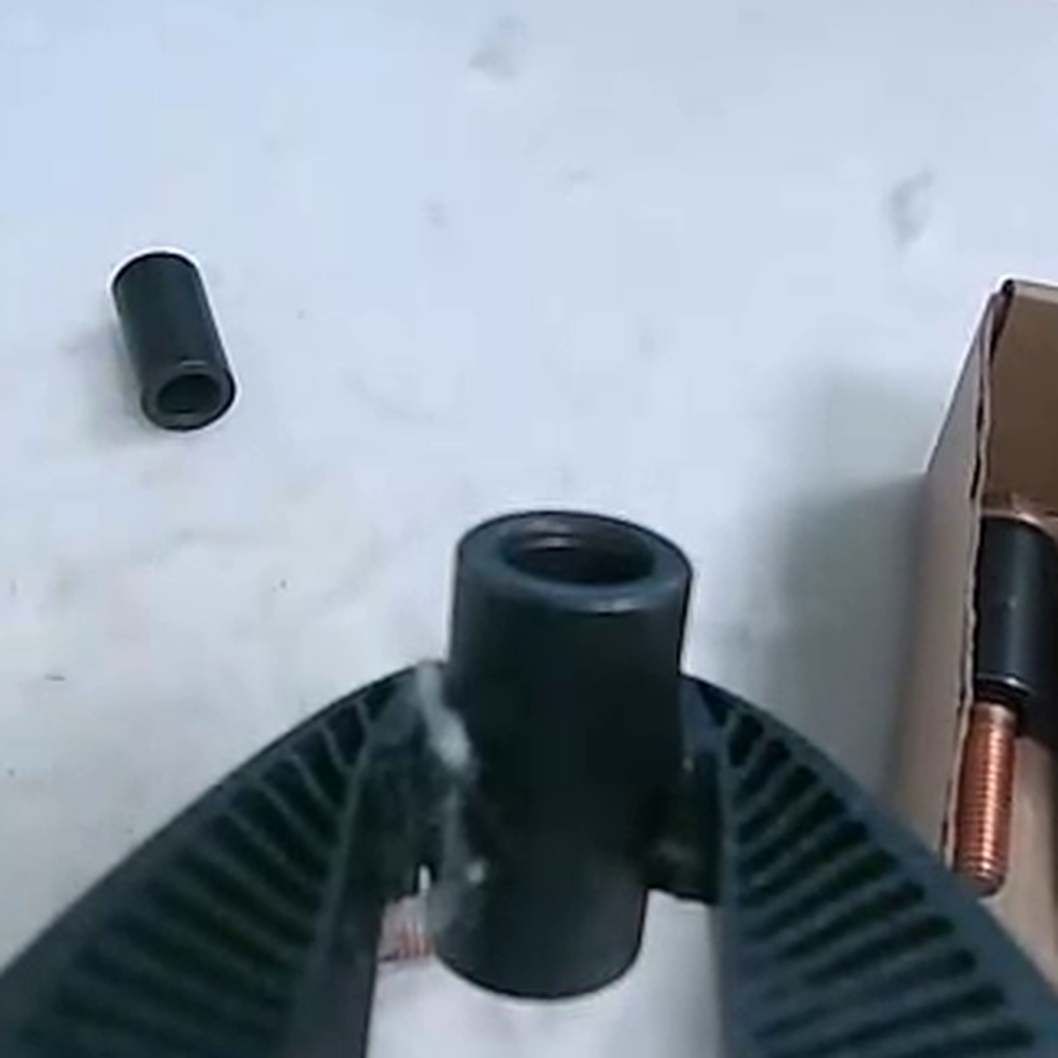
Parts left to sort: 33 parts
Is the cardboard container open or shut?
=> Open
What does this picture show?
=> A gripper with two ribbed black fingers holds a dark hollow cylinder above a white surface, with a similar cylinder lying to the left and an open cardboard box on the right.
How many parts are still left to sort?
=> 33 parts
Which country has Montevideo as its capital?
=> Uruguay
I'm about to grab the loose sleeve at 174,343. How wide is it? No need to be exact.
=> 17 mm
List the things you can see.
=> Gripper fingers, dark hollow cylinders, cardboard box, copper-coloured threaded rod, white surface
